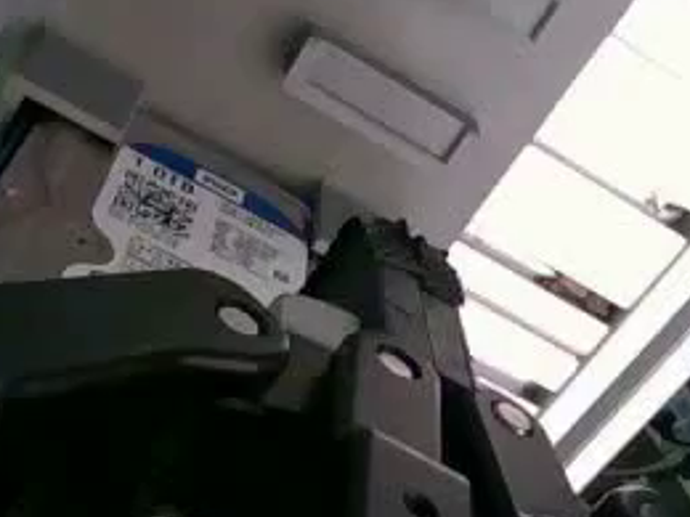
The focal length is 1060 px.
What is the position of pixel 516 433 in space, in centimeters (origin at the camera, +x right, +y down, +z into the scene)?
(2.0, 2.1, 12.6)

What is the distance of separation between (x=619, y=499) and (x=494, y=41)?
21.2 centimetres

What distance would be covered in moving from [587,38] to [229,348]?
231 millimetres

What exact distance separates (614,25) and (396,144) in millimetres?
70

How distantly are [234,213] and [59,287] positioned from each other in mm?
195

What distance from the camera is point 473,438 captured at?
12.1 centimetres

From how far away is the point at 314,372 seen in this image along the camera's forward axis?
0.387ft

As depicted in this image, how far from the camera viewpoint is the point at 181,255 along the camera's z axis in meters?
0.26

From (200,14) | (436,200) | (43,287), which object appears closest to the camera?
(43,287)

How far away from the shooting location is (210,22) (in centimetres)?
30.7

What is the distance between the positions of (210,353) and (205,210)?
0.615ft

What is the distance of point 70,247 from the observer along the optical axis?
239mm

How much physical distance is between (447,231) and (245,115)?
0.243 feet

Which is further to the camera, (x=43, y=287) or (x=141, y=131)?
(x=141, y=131)

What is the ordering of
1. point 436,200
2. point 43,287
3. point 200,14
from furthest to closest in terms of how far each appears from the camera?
point 436,200 → point 200,14 → point 43,287

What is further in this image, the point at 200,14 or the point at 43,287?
the point at 200,14

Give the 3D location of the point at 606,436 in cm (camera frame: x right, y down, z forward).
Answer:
(9.6, 6.5, 38.5)

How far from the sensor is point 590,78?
325 millimetres

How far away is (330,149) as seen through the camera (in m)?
0.33

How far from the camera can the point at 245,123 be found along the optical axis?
320mm

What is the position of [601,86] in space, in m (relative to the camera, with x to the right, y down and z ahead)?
(0.077, -0.052, 0.326)

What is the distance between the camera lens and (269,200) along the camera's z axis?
0.32 metres
